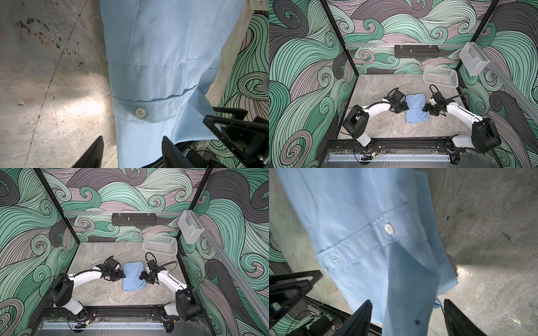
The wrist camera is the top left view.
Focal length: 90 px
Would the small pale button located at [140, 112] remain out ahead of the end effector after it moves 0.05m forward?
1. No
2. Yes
1
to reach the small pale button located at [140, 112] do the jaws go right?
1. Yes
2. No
1
